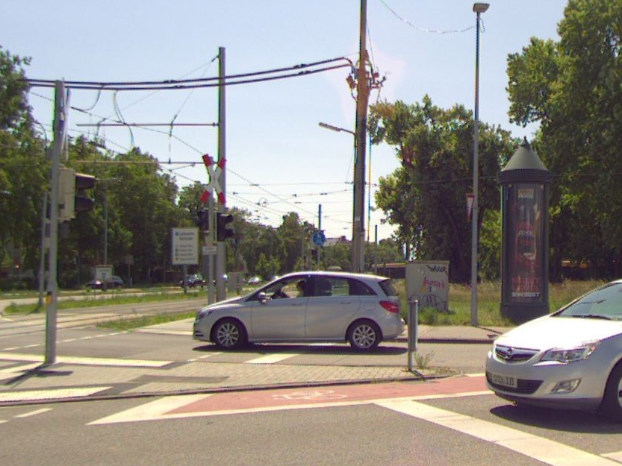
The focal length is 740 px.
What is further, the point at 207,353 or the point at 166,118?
the point at 166,118

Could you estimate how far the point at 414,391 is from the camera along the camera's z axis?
869cm

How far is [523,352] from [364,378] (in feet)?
12.0

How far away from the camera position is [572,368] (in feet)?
22.1

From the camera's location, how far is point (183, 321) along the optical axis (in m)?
21.3

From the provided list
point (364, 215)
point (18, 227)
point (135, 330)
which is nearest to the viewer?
point (135, 330)

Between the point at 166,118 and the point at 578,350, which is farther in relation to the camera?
the point at 166,118

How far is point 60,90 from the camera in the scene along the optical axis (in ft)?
43.4

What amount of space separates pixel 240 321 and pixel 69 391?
5.74 metres

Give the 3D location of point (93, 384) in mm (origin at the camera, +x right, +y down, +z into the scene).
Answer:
(-2706, 1854, 9765)

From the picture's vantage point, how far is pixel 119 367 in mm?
11471

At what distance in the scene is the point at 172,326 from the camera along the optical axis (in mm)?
20259

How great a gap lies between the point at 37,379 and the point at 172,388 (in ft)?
6.45

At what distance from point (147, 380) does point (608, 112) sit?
33035 millimetres

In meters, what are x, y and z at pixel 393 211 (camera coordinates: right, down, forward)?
(6.09, -1.53, 53.25)

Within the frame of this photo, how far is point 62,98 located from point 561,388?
32.5 feet

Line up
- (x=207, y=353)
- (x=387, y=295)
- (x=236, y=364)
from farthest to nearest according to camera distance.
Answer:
(x=387, y=295), (x=207, y=353), (x=236, y=364)

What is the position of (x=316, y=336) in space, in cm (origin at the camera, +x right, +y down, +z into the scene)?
(13, 200, 1476)

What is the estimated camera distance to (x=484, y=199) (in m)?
47.8

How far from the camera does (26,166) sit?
74404mm

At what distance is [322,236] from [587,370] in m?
27.2

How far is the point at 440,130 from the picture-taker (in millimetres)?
47836

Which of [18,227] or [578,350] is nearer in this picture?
[578,350]
